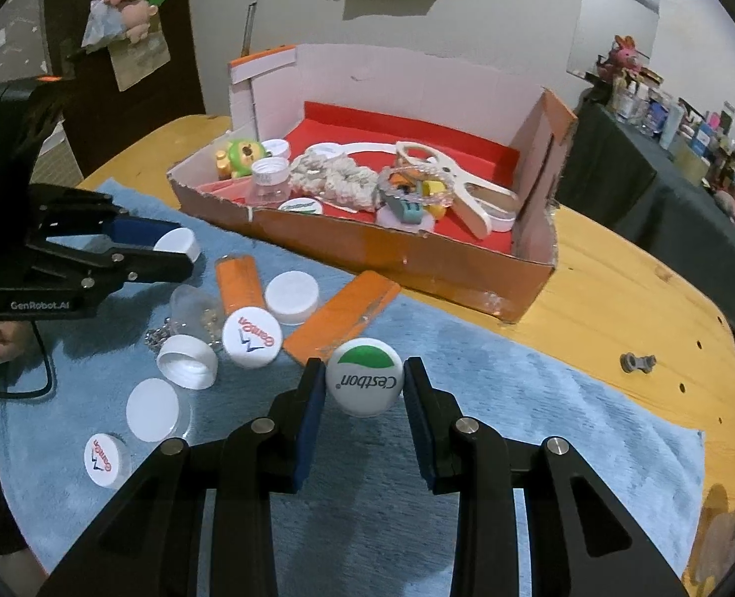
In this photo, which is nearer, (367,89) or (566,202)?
(367,89)

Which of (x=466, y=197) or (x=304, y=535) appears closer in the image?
(x=304, y=535)

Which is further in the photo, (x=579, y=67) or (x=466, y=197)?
(x=579, y=67)

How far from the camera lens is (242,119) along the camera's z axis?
247 mm

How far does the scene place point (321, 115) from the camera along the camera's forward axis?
0.316m

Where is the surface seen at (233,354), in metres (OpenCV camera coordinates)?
(-0.065, 0.027, 0.137)

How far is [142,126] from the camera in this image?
1.033 meters

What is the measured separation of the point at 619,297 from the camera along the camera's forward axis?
0.200 metres

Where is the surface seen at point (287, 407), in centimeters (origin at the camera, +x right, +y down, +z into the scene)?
(-2.4, 3.3, 8.7)

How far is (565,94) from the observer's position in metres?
0.717

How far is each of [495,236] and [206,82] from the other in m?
1.786

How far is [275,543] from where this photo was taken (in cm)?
9.9

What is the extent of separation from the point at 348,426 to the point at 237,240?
143mm

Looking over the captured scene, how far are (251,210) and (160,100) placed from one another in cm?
163.1

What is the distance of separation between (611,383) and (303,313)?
0.206 meters

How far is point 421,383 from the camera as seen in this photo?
3.94 inches

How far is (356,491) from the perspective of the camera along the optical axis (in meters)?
0.117
